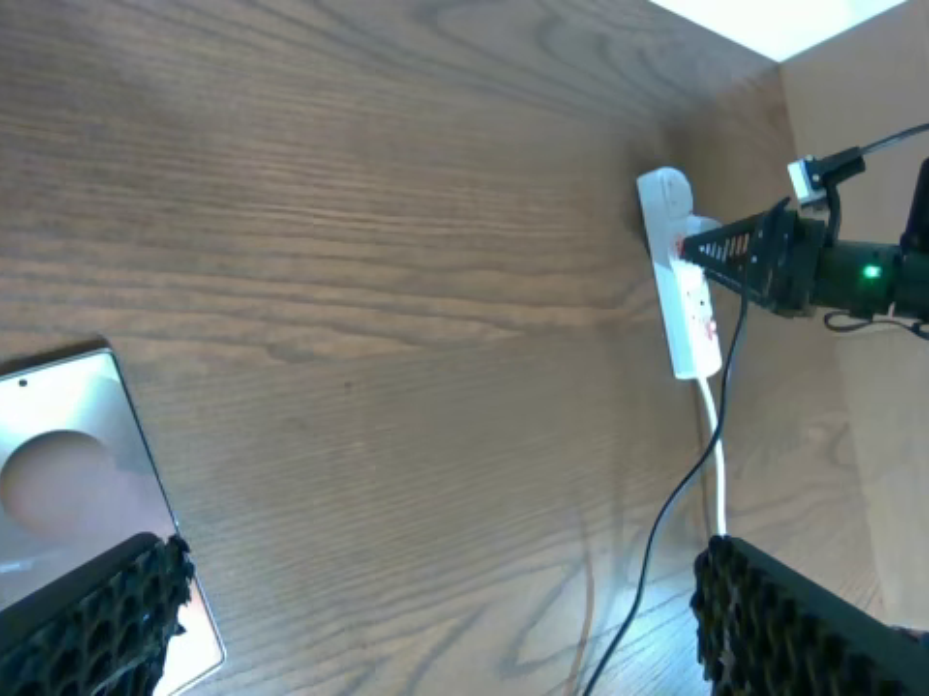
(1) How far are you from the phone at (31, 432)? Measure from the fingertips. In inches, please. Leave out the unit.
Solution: 9.7
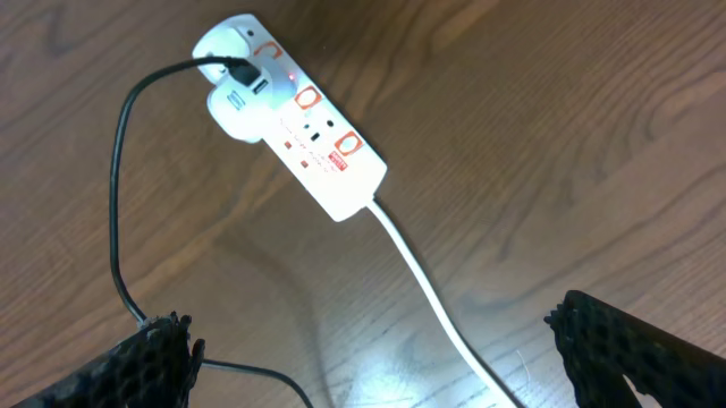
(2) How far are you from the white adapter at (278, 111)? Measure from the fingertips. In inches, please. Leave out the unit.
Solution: 9.5
